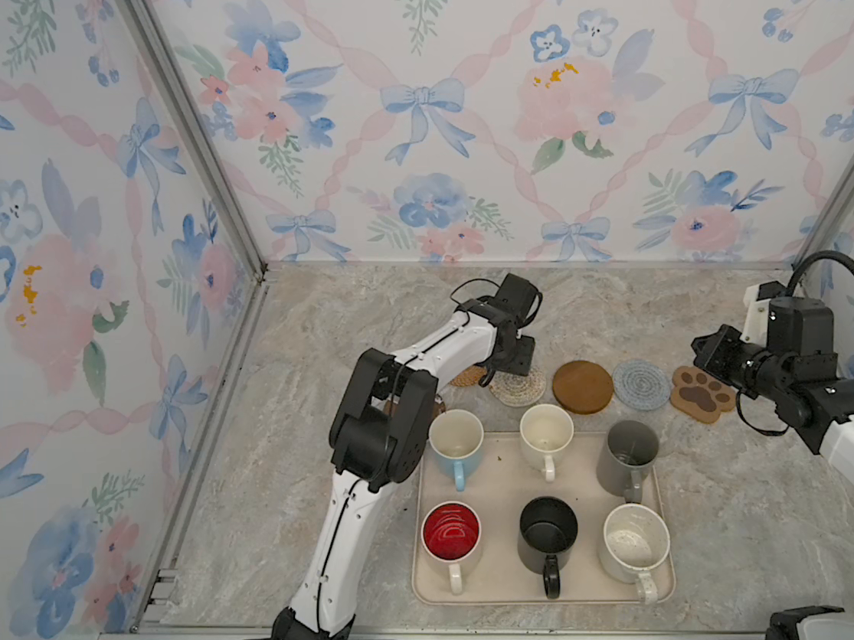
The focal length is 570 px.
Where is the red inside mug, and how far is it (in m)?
(451, 530), 0.849 m
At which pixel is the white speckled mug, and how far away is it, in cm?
(635, 540), 85.2 cm
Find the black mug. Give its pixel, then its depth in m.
(546, 534), 0.860 m
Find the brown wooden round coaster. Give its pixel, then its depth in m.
(582, 386), 1.042 m
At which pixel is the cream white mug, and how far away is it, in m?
(545, 429), 0.928 m
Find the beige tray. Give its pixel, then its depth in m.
(497, 578), 0.833 m
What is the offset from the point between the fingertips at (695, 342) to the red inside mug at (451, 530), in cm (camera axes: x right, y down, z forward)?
-35.8, 27.9, 0.9
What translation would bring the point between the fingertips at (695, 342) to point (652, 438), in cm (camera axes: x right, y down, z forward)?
-5.9, 14.4, 1.5
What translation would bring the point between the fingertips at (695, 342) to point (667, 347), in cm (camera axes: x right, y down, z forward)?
3.7, 1.7, 26.2
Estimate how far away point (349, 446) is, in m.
0.620
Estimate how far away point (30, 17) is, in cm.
65.8
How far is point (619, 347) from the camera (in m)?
1.102
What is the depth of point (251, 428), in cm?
98.8
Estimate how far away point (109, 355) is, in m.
0.785
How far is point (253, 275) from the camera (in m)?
1.254
